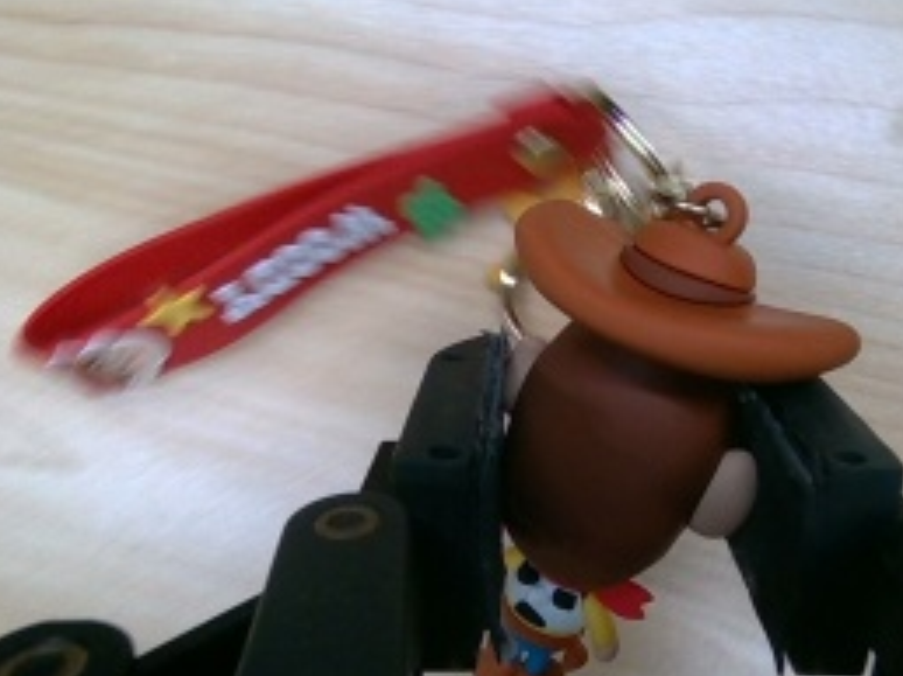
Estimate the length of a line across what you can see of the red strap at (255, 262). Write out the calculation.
True size ≈ 10.7 cm
Edges: (45, 358), (596, 107)
Apparent size = √((596 - 45)² + (358 - 107)²) = 605 px
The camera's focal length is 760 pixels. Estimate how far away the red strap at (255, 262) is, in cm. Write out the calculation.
Depth = focal length · true size / apparent size = 760 · 10.7 / 605 = 13.4 cm
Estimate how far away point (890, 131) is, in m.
0.144
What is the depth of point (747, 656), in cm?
14.9
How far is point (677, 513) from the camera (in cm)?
9.0
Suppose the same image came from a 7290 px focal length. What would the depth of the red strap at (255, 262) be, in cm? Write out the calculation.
Depth = focal length · true size / apparent size = 7290 · 10.7 / 605 = 128.9 cm
